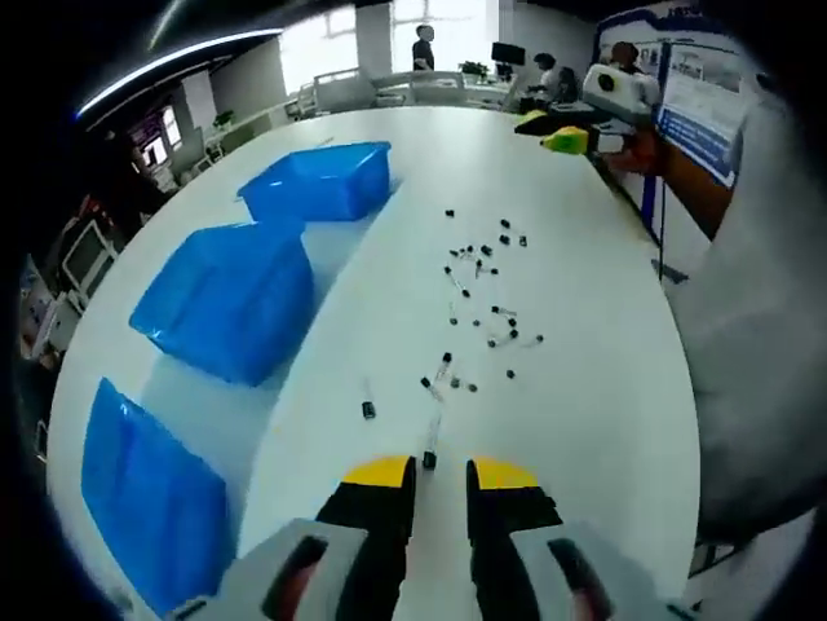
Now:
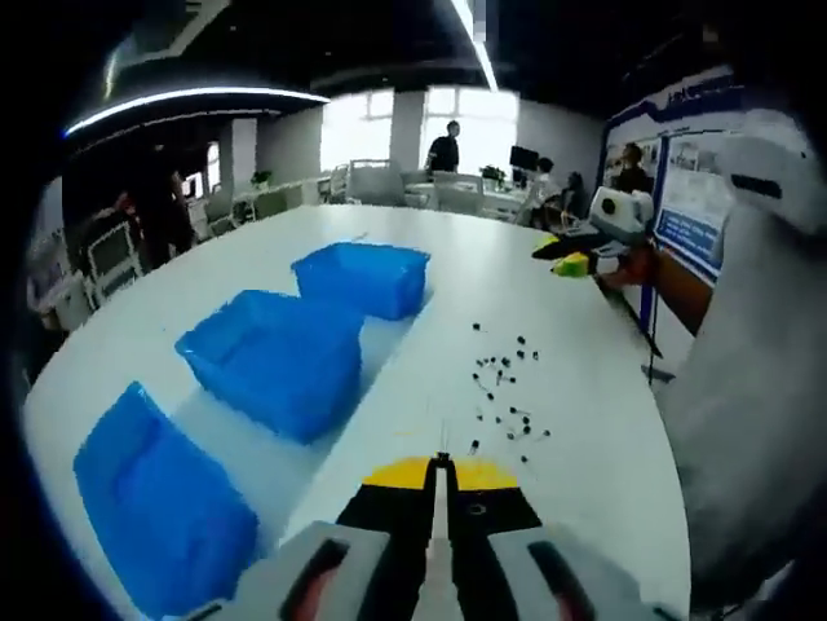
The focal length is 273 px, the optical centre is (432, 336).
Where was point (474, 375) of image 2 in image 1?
[447, 269]
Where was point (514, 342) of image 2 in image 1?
[497, 226]
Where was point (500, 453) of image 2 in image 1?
[479, 366]
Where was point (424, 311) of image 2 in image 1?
[389, 203]
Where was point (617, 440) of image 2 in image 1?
[626, 350]
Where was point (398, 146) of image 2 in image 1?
[366, 56]
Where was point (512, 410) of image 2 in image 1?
[494, 310]
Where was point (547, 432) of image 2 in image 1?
[539, 337]
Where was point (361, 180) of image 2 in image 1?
[328, 93]
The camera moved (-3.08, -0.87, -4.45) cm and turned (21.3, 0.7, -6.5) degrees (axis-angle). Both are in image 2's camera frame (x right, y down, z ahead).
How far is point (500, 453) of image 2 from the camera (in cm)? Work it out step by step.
Match in image 1: (479, 366)
Lens distortion: too large to triangulate
Depth by eye ≈ 19.1 cm
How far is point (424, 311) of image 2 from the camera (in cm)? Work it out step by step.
Match in image 1: (389, 203)
Lens distortion: too large to triangulate
Depth by eye ≈ 35.3 cm
